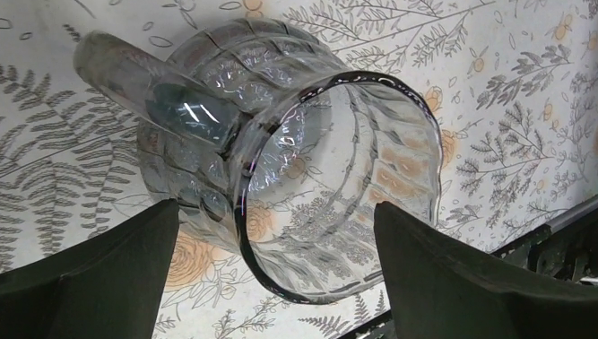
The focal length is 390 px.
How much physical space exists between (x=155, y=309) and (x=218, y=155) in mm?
54

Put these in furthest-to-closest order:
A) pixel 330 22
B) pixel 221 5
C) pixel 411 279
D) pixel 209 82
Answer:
1. pixel 330 22
2. pixel 221 5
3. pixel 209 82
4. pixel 411 279

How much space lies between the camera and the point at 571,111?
338mm

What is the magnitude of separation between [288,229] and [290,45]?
0.355 feet

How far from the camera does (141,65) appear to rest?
0.129 m

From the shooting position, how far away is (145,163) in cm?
17.6

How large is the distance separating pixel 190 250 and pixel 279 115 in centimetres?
11.6

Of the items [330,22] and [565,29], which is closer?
[330,22]

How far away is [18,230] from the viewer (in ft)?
0.533

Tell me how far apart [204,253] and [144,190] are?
1.96 inches

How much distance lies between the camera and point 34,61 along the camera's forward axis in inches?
5.80

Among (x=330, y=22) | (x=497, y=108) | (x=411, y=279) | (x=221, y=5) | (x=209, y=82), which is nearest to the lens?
(x=411, y=279)

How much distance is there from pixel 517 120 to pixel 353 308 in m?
0.192

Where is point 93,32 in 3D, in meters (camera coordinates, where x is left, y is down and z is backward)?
(0.085, -0.056, -0.153)

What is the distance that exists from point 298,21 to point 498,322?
0.548 feet

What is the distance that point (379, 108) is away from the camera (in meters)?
0.190

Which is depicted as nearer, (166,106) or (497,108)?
(166,106)

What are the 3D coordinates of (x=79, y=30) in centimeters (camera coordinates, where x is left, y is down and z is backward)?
(9.0, -5.7, -15.1)

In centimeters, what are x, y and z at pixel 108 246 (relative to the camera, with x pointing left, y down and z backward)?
(4.8, 1.9, -9.5)

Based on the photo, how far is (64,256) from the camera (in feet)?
0.289

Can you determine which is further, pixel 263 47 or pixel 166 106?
pixel 263 47

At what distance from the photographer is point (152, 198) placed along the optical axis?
18.5 centimetres

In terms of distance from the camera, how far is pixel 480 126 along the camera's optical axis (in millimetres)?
286
